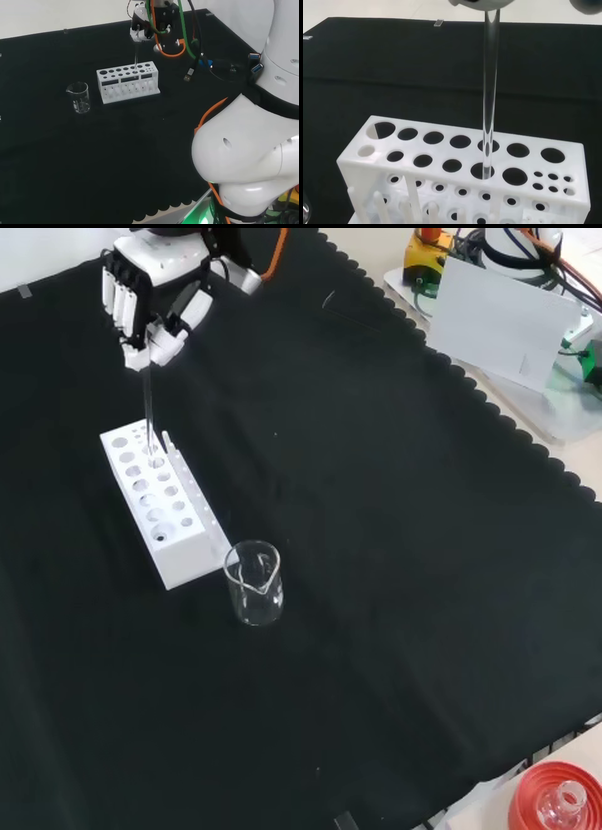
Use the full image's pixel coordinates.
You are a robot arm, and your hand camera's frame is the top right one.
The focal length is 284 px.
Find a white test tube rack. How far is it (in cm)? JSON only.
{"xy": [457, 161], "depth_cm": 26.9}
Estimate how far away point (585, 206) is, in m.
0.224
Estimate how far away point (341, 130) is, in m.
0.444
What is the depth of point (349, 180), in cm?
29.0
